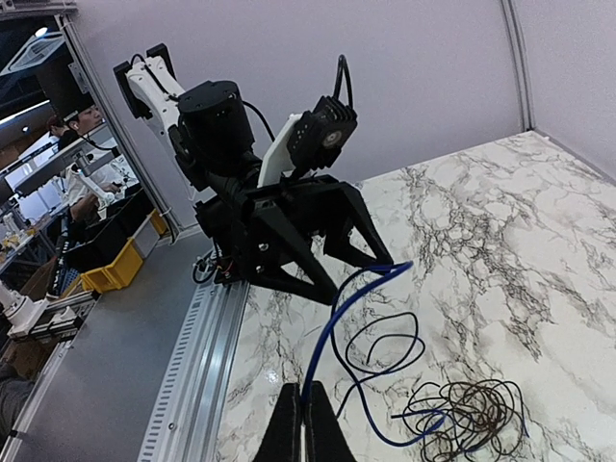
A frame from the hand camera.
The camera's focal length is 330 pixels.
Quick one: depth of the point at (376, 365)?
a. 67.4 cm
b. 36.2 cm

b. 36.2 cm

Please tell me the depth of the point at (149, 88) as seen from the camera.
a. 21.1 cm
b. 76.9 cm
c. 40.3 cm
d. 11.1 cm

c. 40.3 cm

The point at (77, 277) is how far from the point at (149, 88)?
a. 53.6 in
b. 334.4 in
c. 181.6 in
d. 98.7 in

a. 53.6 in

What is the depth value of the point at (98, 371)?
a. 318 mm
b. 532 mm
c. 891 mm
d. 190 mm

b. 532 mm

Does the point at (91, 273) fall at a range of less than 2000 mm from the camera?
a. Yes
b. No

a. Yes

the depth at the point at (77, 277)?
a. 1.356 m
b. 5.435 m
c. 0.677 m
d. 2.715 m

a. 1.356 m

